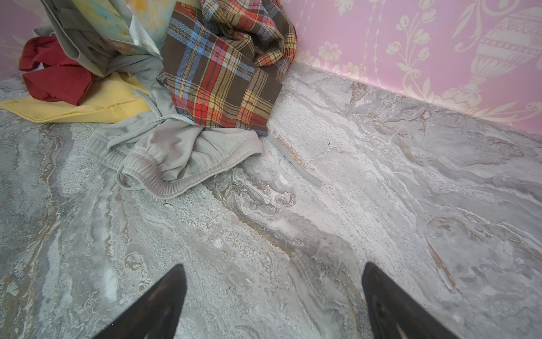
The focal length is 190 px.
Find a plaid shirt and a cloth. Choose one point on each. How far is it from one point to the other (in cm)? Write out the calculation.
Plaid shirt: pixel (228, 53), depth: about 28.2 cm
Cloth: pixel (111, 102), depth: about 32.2 cm
Gap in the image plane: about 21.5 cm
Depth gap = 32.2 - 28.2 = 4.0 cm
Straight-line distance = sqrt(gap in the image plane^2 + depth gap^2) = sqrt(21.5^2 + 4.0^2) = 21.9 cm
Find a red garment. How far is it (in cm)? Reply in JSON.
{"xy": [61, 82], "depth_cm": 31.9}
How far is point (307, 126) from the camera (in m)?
0.34
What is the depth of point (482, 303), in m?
0.20
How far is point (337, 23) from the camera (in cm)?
38.3
